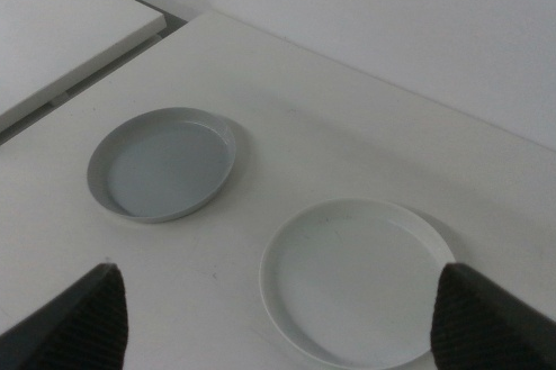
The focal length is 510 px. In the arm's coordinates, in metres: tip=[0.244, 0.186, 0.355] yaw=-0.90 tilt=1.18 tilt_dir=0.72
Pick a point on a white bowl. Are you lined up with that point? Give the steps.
White bowl: pixel (355, 280)
Where the gripper would land if lowered vertically: below the picture
Error right in the picture ~ 0.052 m
Error up in the picture ~ 0.227 m
Picture right, in the arm's axes = (cos(yaw), sin(yaw)) = (cos(-0.90), sin(-0.90)) = (0.622, -0.783)
Picture up, in the arm's axes = (-sin(yaw), cos(yaw)) = (0.783, 0.622)
Move = error right * picture right + error up * picture up = 0.052 * (0.622, -0.783) + 0.227 * (0.783, 0.622) = (0.210, 0.100) m
Goal = tip + move = (0.244, 0.186) + (0.210, 0.100) = (0.454, 0.286) m
Distance to move = sqrt(0.210**2 + 0.100**2) = 0.233 m
Lined up (within 0.02 m)? 0.233 >= 0.02, so no
